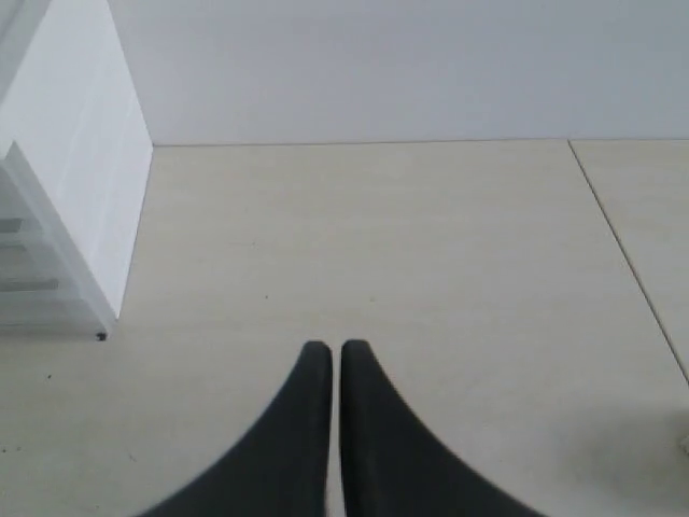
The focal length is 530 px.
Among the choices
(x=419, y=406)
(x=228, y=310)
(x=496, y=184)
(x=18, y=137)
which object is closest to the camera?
(x=18, y=137)

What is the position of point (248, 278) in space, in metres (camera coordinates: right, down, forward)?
(-0.094, 0.041, 0.524)

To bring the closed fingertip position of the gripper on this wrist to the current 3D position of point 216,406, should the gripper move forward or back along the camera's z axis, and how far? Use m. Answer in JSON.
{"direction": "forward", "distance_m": 0.324}

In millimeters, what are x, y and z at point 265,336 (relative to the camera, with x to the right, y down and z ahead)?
(-71, 91, 486)

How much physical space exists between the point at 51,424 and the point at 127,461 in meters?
0.073

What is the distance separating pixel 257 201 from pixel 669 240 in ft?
1.472

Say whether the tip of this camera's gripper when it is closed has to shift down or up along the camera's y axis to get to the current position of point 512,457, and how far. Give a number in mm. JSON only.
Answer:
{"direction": "down", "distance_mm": 145}

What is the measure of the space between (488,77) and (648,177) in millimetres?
239

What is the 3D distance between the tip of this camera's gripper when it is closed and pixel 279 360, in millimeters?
365

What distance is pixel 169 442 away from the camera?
0.425 m

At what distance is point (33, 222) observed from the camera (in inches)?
13.96

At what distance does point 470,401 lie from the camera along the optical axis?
17.99 inches

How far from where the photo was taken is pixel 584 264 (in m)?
0.554

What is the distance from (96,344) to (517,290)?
39.8cm

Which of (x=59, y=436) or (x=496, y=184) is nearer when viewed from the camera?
(x=59, y=436)

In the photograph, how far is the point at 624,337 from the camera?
1.648ft

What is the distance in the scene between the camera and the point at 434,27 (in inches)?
20.63

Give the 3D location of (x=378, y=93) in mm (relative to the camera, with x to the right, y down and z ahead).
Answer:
(39, -159, 587)

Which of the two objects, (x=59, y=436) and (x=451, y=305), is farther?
(x=451, y=305)

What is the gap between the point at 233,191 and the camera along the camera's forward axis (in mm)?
596

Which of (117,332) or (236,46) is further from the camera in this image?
(236,46)

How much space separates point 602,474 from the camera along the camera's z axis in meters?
0.425

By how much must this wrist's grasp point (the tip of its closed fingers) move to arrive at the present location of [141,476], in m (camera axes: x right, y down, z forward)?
(-0.153, 0.151, 0.288)

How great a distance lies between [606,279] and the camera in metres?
0.543

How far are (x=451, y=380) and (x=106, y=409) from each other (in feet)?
0.956

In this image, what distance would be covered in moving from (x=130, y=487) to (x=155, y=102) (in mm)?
379

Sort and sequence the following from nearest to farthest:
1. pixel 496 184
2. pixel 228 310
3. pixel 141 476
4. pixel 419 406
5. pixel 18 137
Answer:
pixel 18 137 → pixel 141 476 → pixel 419 406 → pixel 228 310 → pixel 496 184
